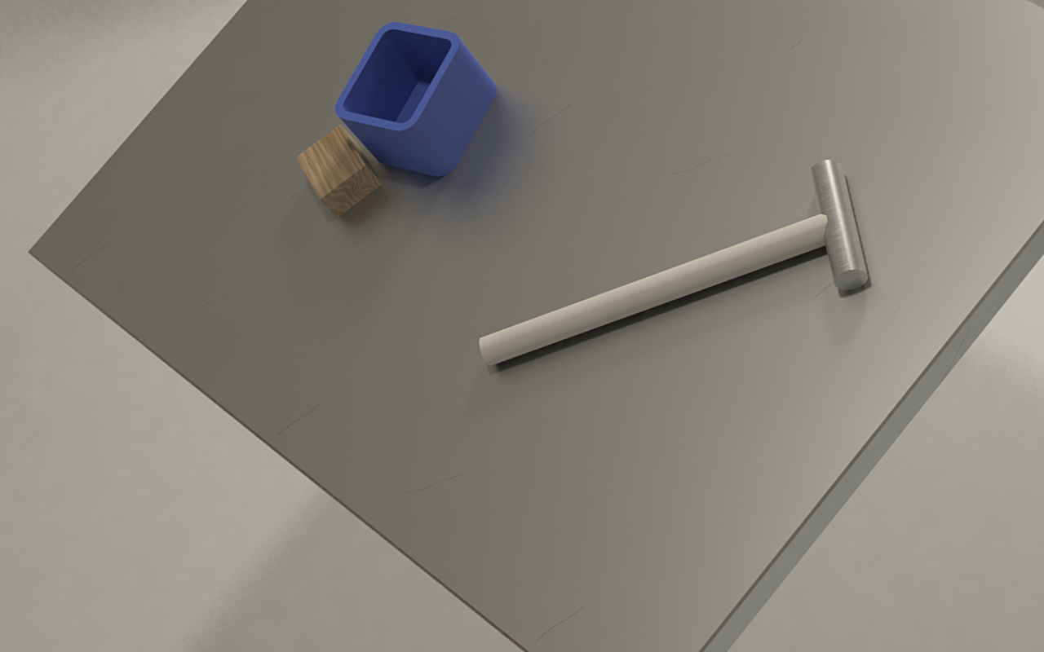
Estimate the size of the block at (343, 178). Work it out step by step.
Physical size: about 7.1 cm
Opposite edges: (316, 141), (360, 200)
Size in the image = sqrt((360 - 316)^2 + (200 - 141)^2) = 74 px
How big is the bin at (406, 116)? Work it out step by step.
Physical size: about 13.9 cm
Opposite edges: (380, 162), (454, 33)
Size in the image = sqrt((454 - 380)^2 + (162 - 33)^2) = 149 px
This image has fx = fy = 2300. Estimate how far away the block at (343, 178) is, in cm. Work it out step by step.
Depth = focal length * physical size / size in the image = 2300 * 7.1 / 74 = 220.7 cm
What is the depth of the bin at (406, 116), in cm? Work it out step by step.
Depth = focal length * physical size / size in the image = 2300 * 13.9 / 149 = 214.6 cm
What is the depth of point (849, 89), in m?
1.90
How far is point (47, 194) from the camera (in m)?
3.51
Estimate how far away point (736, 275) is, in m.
1.84
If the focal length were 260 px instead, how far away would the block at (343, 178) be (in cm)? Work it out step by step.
Depth = focal length * physical size / size in the image = 260 * 7.1 / 74 = 24.9 cm
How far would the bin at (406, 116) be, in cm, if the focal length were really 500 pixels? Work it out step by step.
Depth = focal length * physical size / size in the image = 500 * 13.9 / 149 = 46.6 cm
